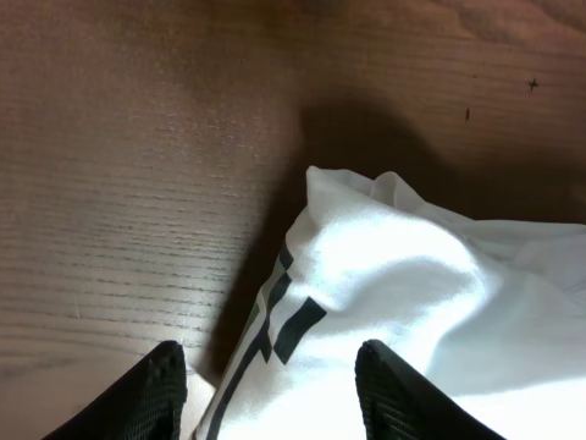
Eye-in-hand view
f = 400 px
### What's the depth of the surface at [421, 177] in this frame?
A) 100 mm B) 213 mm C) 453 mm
B

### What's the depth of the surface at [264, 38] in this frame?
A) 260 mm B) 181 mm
B

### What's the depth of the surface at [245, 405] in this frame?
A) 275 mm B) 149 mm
B

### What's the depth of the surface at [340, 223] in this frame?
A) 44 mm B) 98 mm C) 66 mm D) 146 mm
D

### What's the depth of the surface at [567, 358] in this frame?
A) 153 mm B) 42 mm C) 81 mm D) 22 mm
A

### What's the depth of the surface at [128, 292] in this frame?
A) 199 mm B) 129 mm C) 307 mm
A

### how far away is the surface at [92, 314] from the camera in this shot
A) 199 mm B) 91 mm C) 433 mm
A

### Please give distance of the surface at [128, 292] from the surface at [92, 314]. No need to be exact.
22 mm

